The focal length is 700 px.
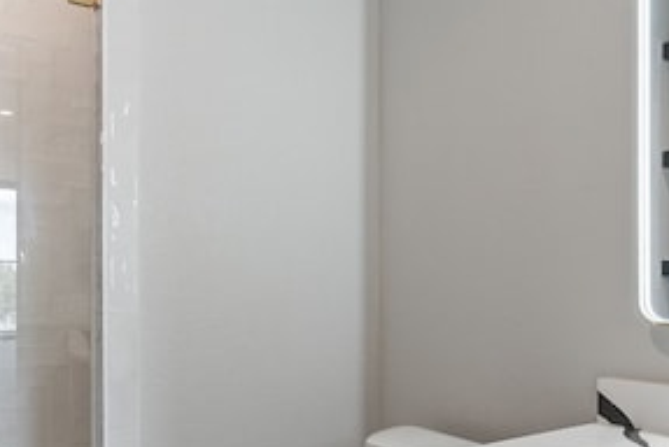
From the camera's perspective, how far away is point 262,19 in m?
2.00

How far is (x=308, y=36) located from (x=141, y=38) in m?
0.50

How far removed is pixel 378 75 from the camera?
2.18 meters

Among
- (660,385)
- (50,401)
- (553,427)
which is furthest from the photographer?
(50,401)

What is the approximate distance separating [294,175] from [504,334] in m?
0.75

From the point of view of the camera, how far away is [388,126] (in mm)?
2127

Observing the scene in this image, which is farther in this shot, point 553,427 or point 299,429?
point 299,429

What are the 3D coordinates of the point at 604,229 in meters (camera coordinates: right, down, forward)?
(0.59, 0.01, 1.47)

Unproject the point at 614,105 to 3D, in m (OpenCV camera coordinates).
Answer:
(0.60, -0.25, 1.47)

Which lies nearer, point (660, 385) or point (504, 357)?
point (660, 385)

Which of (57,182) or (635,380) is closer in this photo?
(635,380)

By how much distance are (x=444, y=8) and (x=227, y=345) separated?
109 centimetres

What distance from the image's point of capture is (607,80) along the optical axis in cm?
149

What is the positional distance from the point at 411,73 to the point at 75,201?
1.15 meters

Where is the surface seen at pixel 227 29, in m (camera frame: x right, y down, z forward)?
(-0.28, -0.51, 1.95)

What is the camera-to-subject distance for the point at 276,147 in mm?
1996

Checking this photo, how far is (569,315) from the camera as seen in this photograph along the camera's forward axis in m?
1.53

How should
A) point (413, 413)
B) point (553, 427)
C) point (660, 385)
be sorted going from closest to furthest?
point (660, 385)
point (553, 427)
point (413, 413)

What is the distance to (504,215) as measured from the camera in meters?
1.71

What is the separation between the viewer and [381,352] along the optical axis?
211cm

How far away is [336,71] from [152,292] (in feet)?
2.80

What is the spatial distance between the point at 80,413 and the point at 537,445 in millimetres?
1613

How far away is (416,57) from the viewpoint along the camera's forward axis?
2030 millimetres
